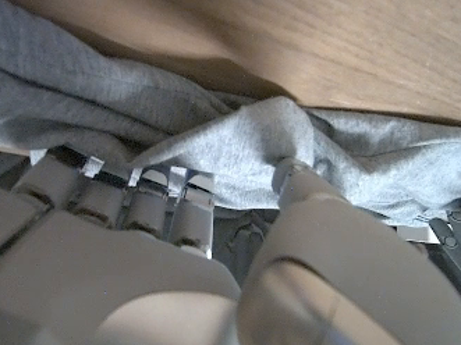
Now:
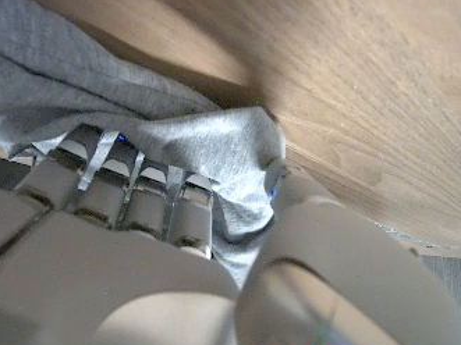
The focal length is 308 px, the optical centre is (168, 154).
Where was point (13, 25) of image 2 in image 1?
moved
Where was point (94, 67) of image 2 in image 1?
moved
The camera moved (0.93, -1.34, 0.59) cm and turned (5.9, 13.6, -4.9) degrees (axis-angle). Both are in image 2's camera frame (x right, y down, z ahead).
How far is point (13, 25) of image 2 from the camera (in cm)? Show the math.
In image 1: it moved, so can't triangulate
Estimated depth: about 8.7 cm
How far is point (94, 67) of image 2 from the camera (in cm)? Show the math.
In image 1: it moved, so can't triangulate
Estimated depth: about 9.8 cm
